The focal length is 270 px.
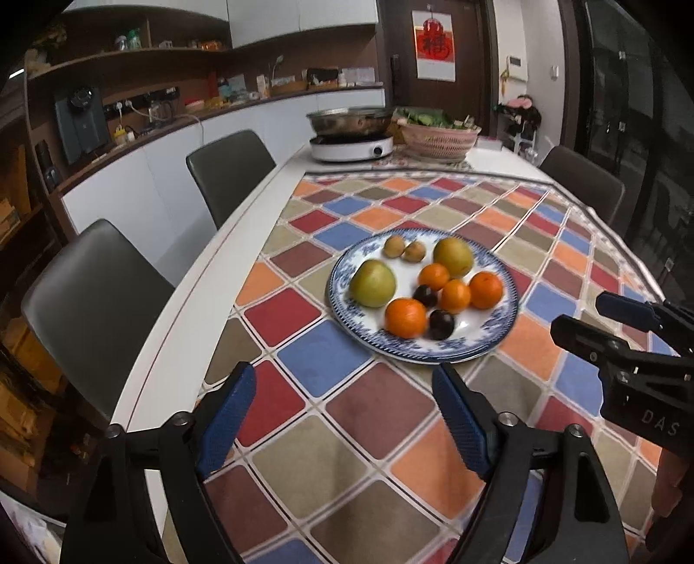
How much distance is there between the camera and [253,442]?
18.7 centimetres

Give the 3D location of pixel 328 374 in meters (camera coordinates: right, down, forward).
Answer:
(-0.013, 0.071, 0.231)

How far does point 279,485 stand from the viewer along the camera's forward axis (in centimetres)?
16.0

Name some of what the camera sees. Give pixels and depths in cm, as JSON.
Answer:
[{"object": "multicoloured checked tablecloth", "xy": [377, 408], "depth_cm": 20.3}]

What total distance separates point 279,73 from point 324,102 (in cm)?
53.7

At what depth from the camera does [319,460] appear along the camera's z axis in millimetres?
175

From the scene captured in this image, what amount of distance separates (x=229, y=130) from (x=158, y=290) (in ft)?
3.494

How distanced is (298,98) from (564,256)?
6.018 feet

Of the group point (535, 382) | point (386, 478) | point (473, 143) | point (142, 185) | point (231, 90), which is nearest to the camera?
point (386, 478)

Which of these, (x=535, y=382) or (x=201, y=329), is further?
(x=201, y=329)

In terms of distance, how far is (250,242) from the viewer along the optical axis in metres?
0.411

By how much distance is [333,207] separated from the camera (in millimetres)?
470

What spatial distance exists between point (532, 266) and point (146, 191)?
1.101m

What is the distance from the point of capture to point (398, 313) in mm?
229

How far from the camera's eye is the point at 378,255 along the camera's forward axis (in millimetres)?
340

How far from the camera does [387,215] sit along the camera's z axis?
1.414 feet

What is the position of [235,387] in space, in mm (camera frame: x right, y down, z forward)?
(-42, 36, 93)

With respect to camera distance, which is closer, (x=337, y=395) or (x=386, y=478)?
(x=386, y=478)
